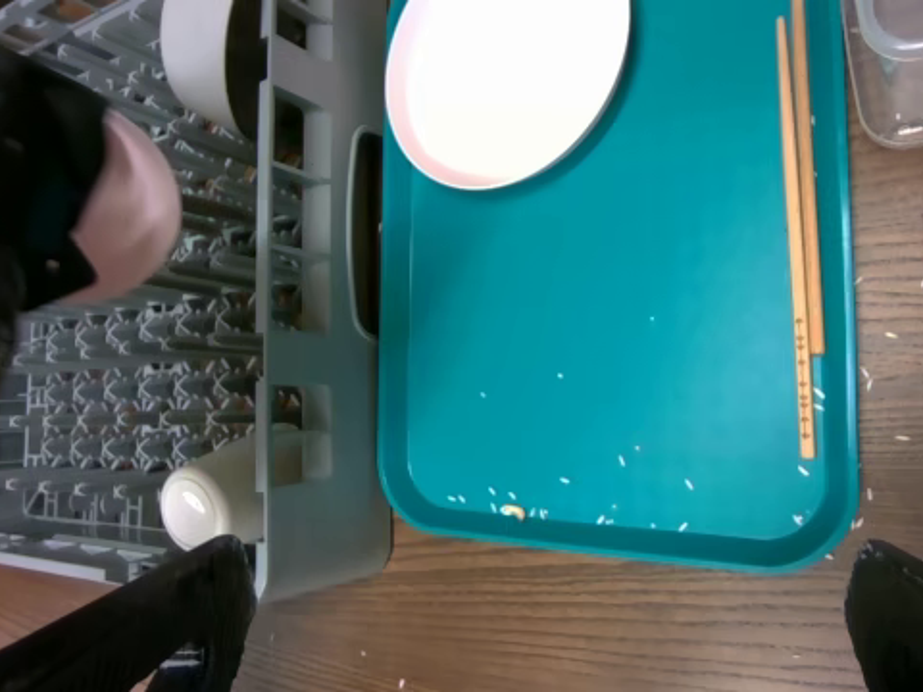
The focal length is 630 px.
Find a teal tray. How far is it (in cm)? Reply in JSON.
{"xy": [587, 373], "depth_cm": 38.3}
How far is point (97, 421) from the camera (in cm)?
57.0
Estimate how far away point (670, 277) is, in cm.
36.3
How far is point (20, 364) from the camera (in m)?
0.61
